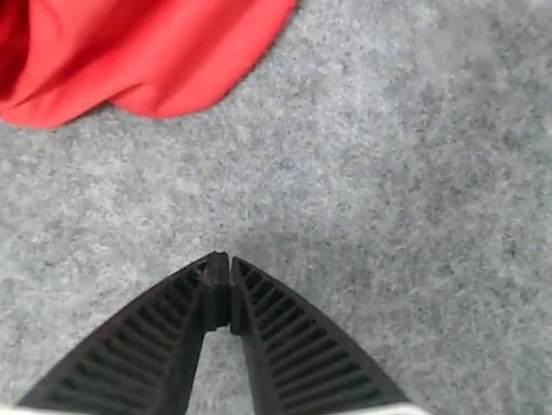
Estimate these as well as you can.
<question>Going by depth from the camera, is the spot at (20, 95) the nearer one relative to the spot at (527, 124)? (Y/N)</question>
<answer>Y.</answer>
<question>Estimate how far from the lens the spot at (496, 10) is. Give it in cm. Reply in plain English.</question>
<answer>I'd estimate 14.8 cm.</answer>
<question>How far off is the spot at (213, 196) from whoever took this picture (cm)? Reply in plain English.</question>
<answer>Somewhere near 14.0 cm.</answer>
<question>Check: the spot at (551, 43) nearer than 7.3 cm to camera? (Y/N)</question>
<answer>N.</answer>
<question>Does the gap between the lens and the spot at (369, 259) exceed 20 cm? (Y/N)</question>
<answer>N.</answer>
<question>Tell me the distance between the spot at (213, 196) and the spot at (75, 243). Give it in cm. Reply in plain English.</question>
<answer>4.1 cm or so.</answer>
<question>The spot at (75, 243) — depth (cm)? Reply in plain English.</question>
<answer>Roughly 13.7 cm.</answer>
